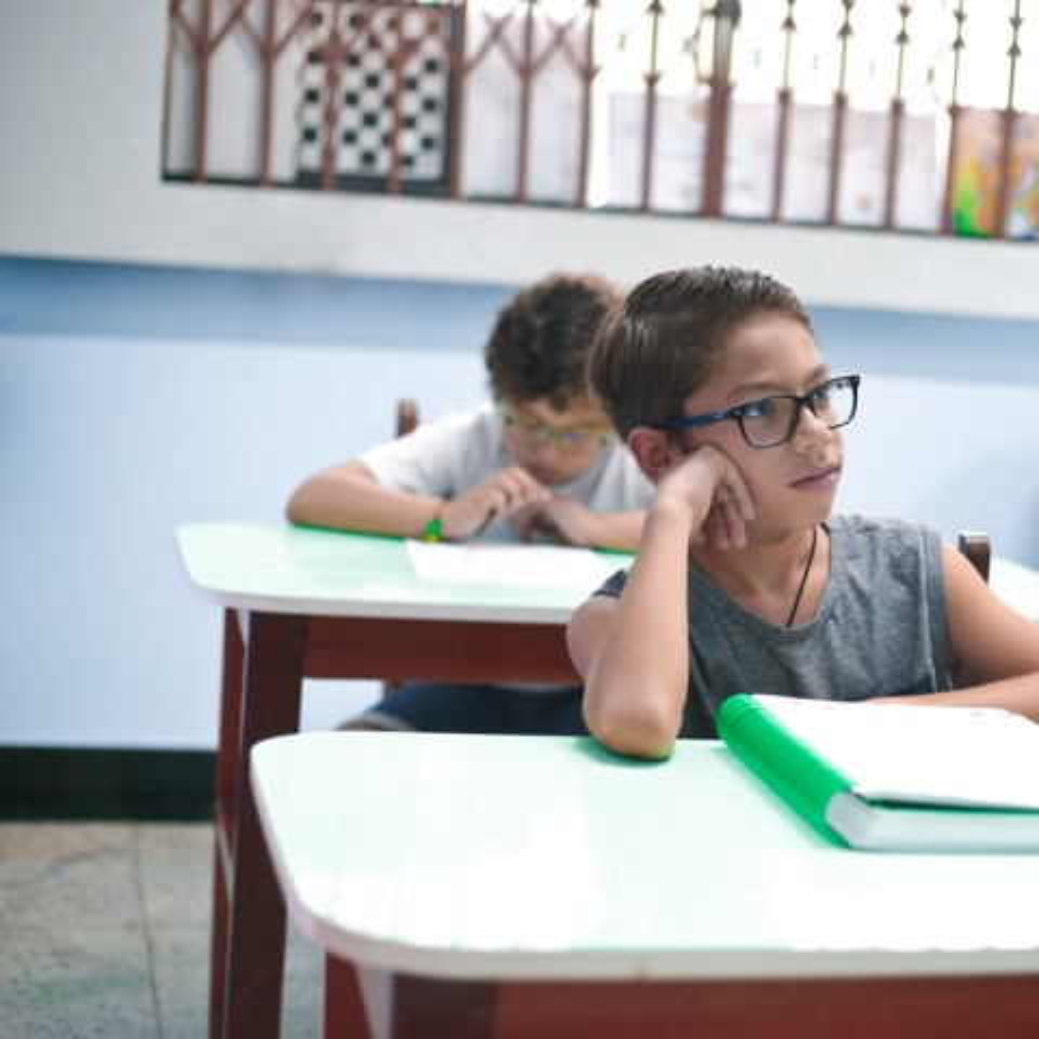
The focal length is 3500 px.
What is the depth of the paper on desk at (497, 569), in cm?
384.3
